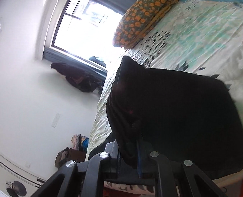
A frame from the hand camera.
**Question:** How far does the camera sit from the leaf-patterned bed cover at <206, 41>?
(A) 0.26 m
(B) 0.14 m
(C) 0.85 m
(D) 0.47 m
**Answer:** A

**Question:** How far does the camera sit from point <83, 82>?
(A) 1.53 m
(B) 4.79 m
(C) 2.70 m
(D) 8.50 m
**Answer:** C

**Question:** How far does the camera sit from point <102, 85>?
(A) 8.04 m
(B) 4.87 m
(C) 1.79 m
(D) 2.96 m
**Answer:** D

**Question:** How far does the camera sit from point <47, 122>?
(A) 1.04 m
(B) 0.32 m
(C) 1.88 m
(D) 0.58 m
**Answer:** C

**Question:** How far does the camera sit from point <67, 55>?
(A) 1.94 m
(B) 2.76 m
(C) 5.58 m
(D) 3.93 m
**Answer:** B

